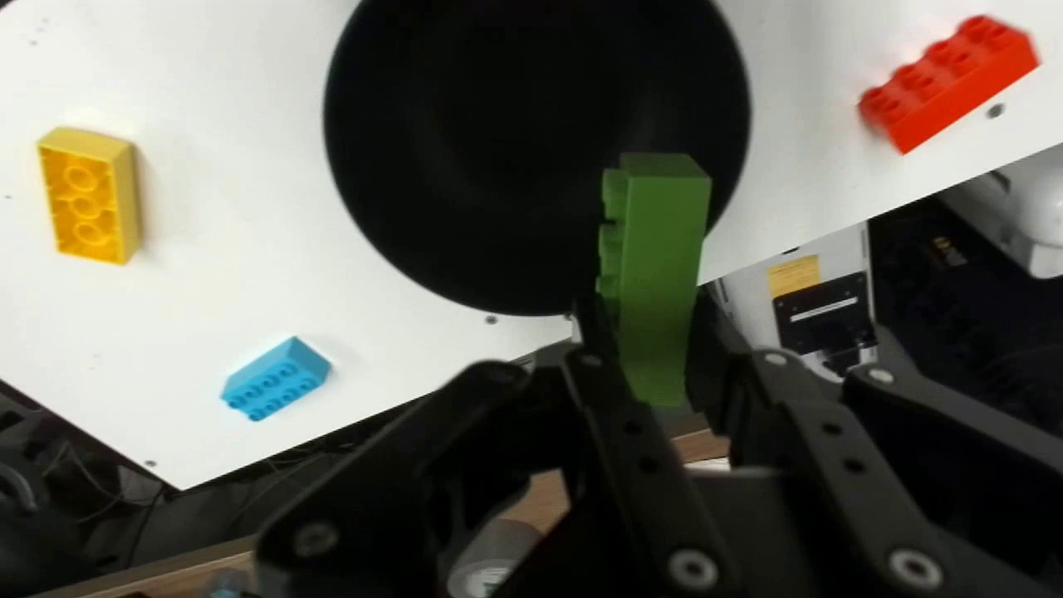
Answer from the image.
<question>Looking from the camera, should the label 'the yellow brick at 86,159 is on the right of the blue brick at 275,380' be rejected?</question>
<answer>yes</answer>
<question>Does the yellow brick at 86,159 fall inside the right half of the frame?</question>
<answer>no</answer>
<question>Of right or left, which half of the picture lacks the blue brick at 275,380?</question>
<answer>right</answer>
